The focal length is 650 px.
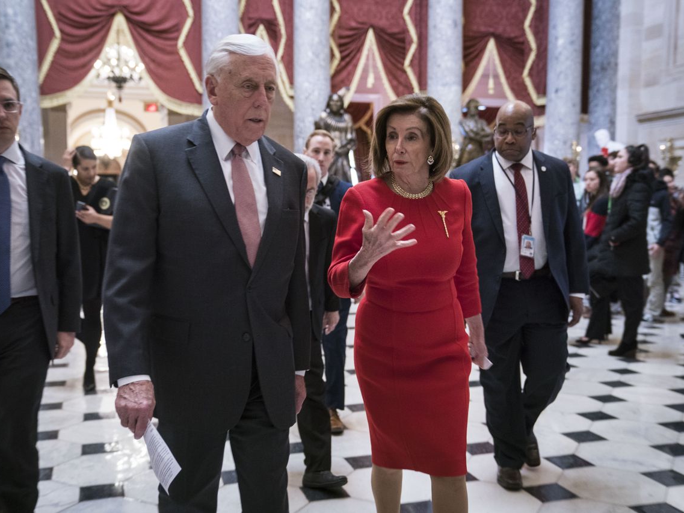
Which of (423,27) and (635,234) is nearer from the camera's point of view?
(635,234)

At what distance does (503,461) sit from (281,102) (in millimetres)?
15761

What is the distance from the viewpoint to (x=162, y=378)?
5.92 ft

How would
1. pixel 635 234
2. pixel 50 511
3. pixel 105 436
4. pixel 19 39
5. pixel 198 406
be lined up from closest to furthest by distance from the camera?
1. pixel 198 406
2. pixel 50 511
3. pixel 105 436
4. pixel 635 234
5. pixel 19 39

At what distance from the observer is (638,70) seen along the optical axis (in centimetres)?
1370

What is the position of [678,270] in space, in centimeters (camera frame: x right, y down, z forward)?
(457, 20, 893)

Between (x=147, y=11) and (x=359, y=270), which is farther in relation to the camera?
(x=147, y=11)

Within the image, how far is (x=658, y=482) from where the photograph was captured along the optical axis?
3341mm

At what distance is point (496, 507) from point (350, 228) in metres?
1.61

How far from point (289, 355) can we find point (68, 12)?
11.4 metres

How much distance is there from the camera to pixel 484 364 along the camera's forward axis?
2606 mm

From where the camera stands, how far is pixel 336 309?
350cm

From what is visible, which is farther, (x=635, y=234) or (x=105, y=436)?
(x=635, y=234)

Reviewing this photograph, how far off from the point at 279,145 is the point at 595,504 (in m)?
2.28

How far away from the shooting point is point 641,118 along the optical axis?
44.5 feet

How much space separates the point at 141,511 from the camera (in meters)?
2.92

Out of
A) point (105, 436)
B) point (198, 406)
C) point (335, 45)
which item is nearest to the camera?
point (198, 406)

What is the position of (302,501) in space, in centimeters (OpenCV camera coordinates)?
(-19, 114, 304)

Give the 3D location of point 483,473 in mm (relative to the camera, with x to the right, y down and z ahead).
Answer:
(733, 1126, 3394)

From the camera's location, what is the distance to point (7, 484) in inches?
95.5

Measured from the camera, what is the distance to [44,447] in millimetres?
3811

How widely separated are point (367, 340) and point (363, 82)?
11.9m

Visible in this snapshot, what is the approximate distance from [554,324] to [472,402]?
1787 mm
